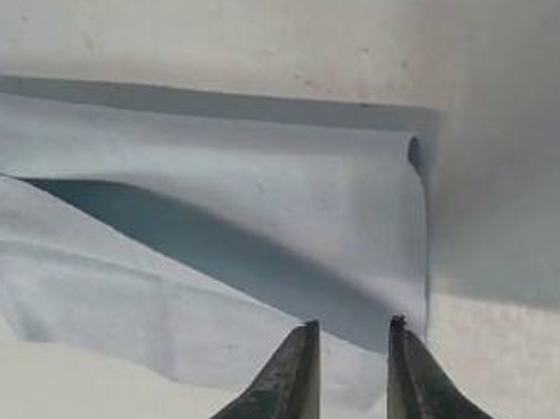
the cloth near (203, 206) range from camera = 18 centimetres
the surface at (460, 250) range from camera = 15 centimetres
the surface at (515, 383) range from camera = 16 centimetres
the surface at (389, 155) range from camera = 15 centimetres
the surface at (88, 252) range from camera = 20 centimetres
